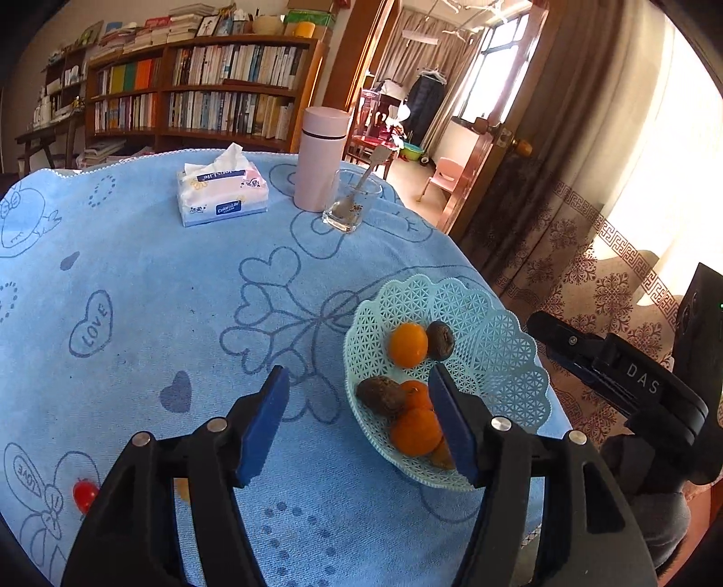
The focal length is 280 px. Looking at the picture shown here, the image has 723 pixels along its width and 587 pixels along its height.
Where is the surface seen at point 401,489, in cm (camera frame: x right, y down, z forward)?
(3.5, 15.7, 18.8)

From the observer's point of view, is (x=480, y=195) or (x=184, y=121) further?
(x=184, y=121)

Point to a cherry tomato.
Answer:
[85, 495]

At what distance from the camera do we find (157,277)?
246mm

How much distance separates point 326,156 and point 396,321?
9.66 inches

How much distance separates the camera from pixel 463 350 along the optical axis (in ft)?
0.977

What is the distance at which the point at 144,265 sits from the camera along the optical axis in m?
0.248

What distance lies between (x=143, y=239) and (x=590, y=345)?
44.1cm

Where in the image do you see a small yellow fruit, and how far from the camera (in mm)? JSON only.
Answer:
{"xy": [182, 489], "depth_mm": 129}

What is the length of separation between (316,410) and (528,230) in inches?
36.37

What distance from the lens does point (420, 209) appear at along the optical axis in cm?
256.5

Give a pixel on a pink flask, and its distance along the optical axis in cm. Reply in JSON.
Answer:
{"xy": [322, 158], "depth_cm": 35.2}

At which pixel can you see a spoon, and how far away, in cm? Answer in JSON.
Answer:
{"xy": [350, 203], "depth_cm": 38.9}

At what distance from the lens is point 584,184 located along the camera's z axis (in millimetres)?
592

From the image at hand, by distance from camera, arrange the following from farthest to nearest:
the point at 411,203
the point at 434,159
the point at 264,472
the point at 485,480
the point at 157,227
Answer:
the point at 434,159 → the point at 411,203 → the point at 157,227 → the point at 264,472 → the point at 485,480

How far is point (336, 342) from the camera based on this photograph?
0.272 m

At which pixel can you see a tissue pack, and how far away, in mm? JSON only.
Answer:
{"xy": [222, 192], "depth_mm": 317}

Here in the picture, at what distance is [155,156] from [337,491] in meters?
0.559

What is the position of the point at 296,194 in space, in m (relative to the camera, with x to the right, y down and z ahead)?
(-0.097, -0.162, 0.407)

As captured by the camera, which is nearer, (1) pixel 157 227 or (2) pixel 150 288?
(2) pixel 150 288

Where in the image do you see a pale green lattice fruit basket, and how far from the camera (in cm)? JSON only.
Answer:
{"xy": [497, 325], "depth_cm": 29.0}

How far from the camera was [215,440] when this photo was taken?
0.066m

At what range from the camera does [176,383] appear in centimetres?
19.0
